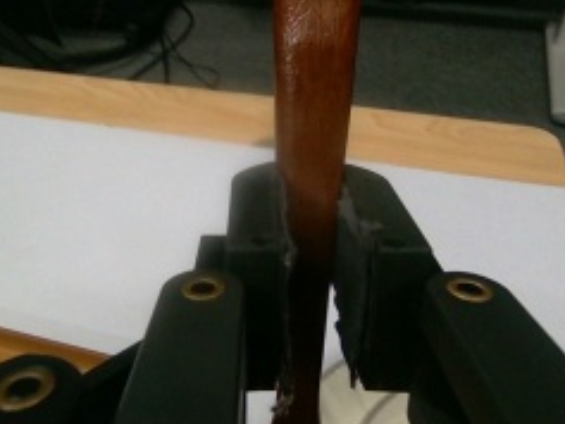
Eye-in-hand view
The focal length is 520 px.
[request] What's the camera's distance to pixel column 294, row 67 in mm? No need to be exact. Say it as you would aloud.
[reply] Seventy-eight millimetres.
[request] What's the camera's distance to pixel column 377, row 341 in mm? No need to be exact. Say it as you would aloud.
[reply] Eighty millimetres.
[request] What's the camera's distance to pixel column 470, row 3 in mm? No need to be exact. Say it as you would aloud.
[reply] One thousand nine hundred twenty millimetres.
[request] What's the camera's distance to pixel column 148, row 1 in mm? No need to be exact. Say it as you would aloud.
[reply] One thousand seven hundred sixty-four millimetres.
